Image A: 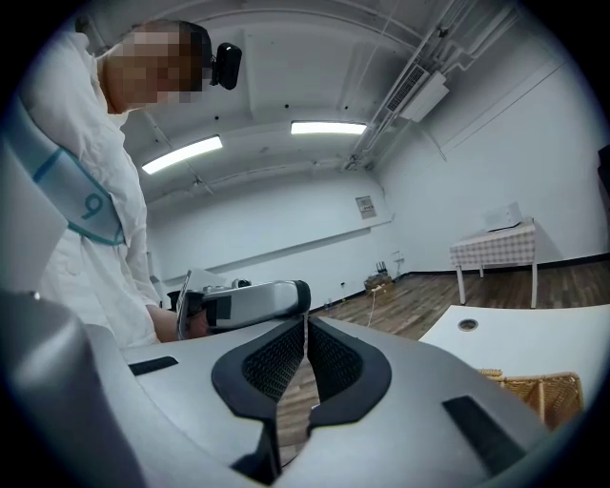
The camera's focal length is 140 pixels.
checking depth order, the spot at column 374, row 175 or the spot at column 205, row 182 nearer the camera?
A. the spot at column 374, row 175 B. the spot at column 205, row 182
B.
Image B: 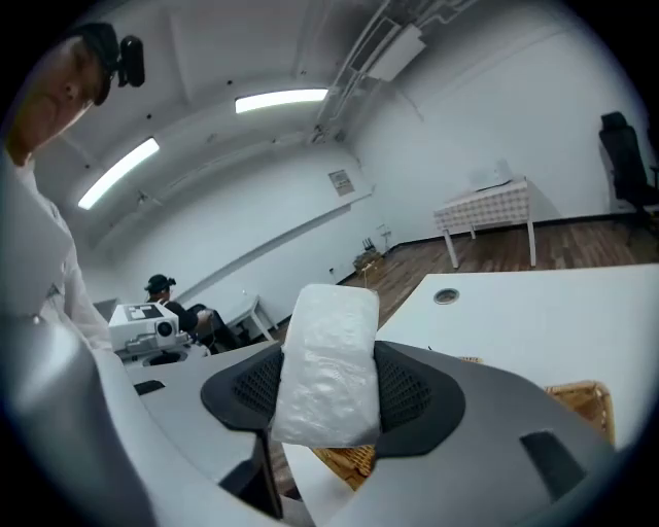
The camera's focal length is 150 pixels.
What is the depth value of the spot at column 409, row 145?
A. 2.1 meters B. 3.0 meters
A.
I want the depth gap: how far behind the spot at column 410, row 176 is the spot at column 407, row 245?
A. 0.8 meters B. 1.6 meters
A.
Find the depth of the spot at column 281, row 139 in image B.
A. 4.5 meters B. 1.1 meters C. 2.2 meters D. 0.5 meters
C.
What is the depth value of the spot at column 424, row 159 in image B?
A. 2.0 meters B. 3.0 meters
A.
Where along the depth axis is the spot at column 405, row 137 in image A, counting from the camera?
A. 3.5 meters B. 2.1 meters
B.
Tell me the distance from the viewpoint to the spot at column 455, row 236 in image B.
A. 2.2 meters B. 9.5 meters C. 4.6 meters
A.
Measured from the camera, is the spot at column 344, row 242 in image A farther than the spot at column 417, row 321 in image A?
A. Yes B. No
A.
